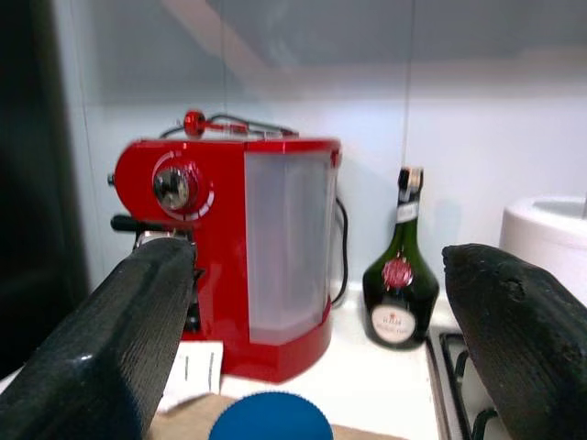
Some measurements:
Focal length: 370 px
### How far do you reckon the surface at [155, 358] is from the surface at [227, 79]? Round it.
roughly 60 centimeters

### quick q: the surface at [392, 115] under 120 centimeters from the cam?
yep

### Determine whether the surface at [264, 322] is positioned at a distance of less than 20 centimeters from the camera.
nope

